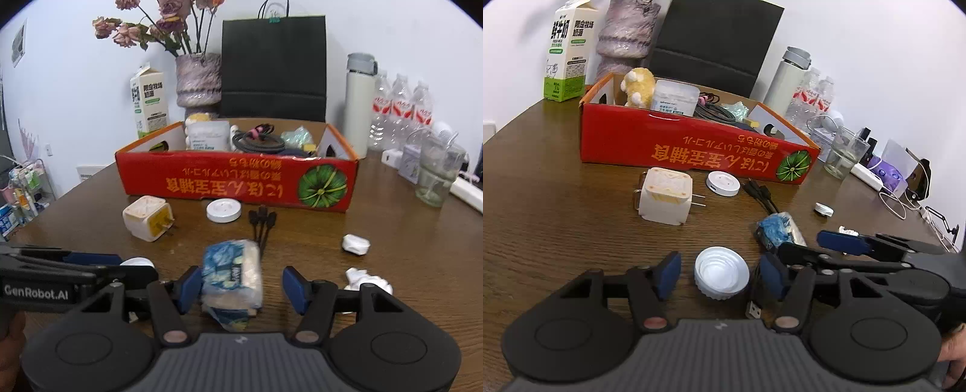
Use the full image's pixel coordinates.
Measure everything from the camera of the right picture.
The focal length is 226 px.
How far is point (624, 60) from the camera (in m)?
0.397
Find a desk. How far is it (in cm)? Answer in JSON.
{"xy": [543, 229], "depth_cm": 14.0}
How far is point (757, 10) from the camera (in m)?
0.371
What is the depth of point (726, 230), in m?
0.216
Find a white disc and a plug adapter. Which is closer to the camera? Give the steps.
White disc: pixel (723, 183), depth ~ 26.2 cm
Plug adapter: pixel (664, 196), depth ~ 17.7 cm
Comparison: 17.7 < 26.2
Closer: plug adapter
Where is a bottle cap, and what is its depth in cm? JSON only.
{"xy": [722, 277], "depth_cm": 15.6}
